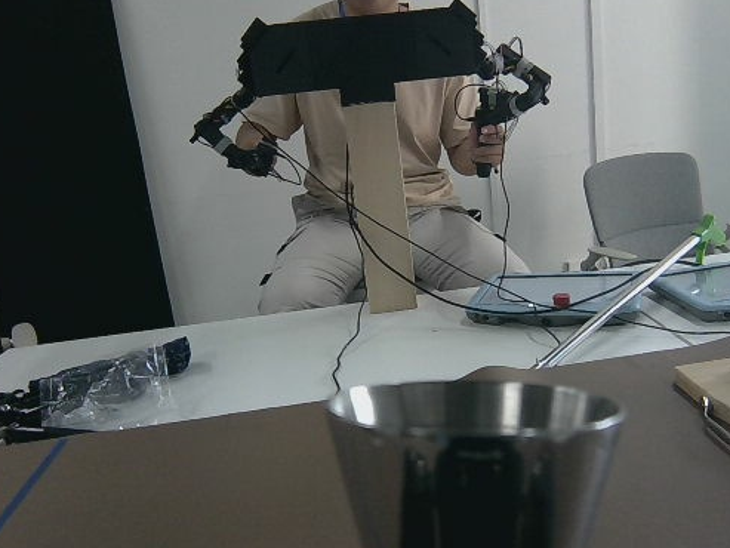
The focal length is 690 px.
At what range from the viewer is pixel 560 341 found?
3.525 ft

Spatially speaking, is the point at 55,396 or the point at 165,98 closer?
the point at 55,396

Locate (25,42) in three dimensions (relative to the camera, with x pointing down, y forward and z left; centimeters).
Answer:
(-74.1, 227.3, 108.2)

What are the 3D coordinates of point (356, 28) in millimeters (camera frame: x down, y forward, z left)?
(-428, 1209, 15)

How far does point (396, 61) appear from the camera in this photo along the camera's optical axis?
1.226 metres

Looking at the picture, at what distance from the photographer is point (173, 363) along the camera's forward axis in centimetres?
114.4

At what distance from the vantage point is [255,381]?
1079mm

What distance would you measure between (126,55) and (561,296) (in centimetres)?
184.5

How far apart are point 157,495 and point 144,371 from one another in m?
0.452

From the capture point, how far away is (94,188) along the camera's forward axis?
2.385 metres

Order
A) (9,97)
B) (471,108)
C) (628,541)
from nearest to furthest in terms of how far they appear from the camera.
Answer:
(628,541) → (471,108) → (9,97)

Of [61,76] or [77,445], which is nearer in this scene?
[77,445]

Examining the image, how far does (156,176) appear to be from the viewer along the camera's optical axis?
246.7 centimetres

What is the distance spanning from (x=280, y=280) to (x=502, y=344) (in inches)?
22.92

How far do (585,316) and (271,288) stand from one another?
682 mm

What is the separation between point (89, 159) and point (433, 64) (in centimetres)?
153.9

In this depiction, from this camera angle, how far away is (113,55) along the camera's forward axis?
2.312m

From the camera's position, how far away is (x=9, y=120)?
231.4 cm

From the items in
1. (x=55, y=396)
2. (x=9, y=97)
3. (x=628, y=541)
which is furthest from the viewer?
(x=9, y=97)

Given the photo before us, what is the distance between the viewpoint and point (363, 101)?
1.245m

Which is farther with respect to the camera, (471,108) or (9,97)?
(9,97)

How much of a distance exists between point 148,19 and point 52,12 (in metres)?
0.290

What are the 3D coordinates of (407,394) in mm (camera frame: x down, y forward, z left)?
(56, 320, -20)
